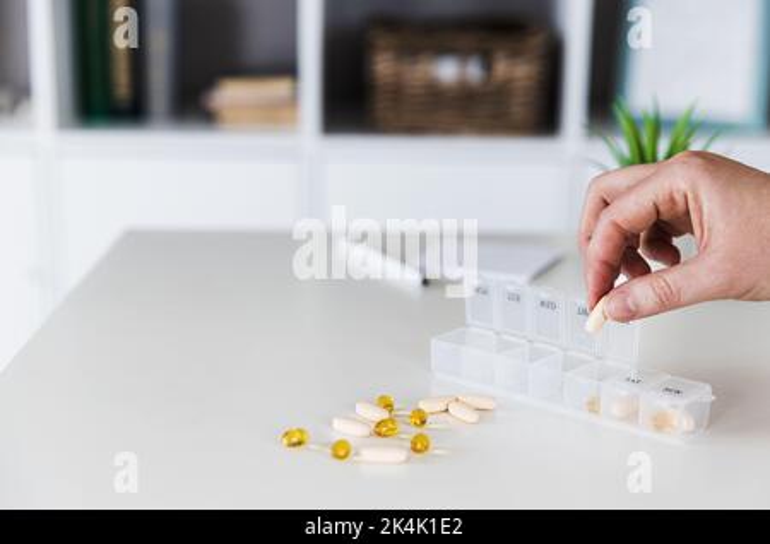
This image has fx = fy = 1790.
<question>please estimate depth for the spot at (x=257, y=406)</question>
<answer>The depth of the spot at (x=257, y=406) is 87.4cm.</answer>
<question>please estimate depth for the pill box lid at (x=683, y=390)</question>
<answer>The depth of the pill box lid at (x=683, y=390) is 85.1cm.</answer>
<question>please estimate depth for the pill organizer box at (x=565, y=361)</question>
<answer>The depth of the pill organizer box at (x=565, y=361) is 88.9cm.</answer>
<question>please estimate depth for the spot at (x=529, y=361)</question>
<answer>The depth of the spot at (x=529, y=361) is 88.3cm.</answer>
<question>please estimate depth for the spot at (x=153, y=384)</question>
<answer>The depth of the spot at (x=153, y=384) is 90.5cm.</answer>
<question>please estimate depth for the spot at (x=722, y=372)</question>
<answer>The depth of the spot at (x=722, y=372) is 93.2cm.</answer>
